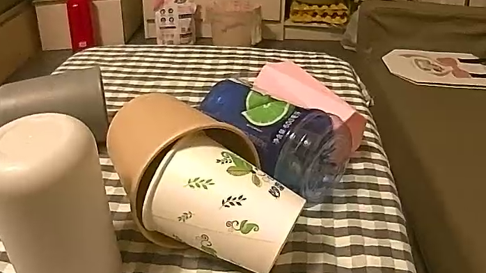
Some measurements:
**If a strip of tape covers one side edge of the picture far enough to hide the grey cup at <73, 93> but not the leaf-print cup at <205, 197>, which edge is it on: left or right?
[A] left [B] right**
[A] left

**In this photo, which way should my eyes move to go from the leaf-print cup at <205, 197> to the blue bottle at <301, 143>, left or right?
[A] left [B] right**
[B] right

**Ranked by vertical place in the image, with rank 1 nearest the top edge, which of the leaf-print cup at <205, 197> or the blue bottle at <301, 143> has the lower-numbered rank?
[A] the blue bottle [B] the leaf-print cup**
[A] the blue bottle

**To shift a digital zoom from framing the blue bottle at <301, 143> to framing the grey cup at <73, 93>, which horizontal direction must the view pan in the image, left or right?
[A] right [B] left**
[B] left

**Would the brown paper cup at <147, 125> be cut away before the middle if you cropped the photo bit by bit from its right side?
[A] no [B] yes**
[A] no

